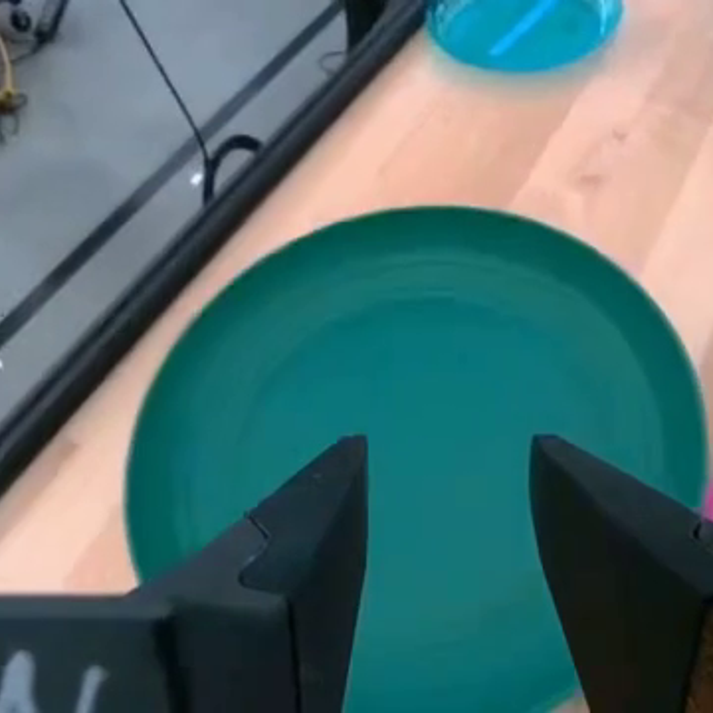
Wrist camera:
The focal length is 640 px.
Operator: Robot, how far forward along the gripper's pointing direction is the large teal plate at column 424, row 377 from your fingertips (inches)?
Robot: 8.4 inches or so.
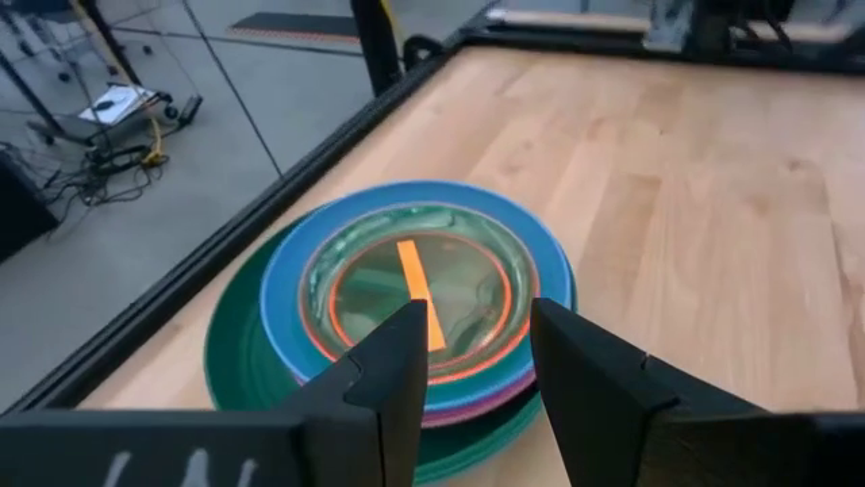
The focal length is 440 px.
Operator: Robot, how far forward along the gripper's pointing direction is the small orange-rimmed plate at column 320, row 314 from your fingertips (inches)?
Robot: 5.7 inches or so.
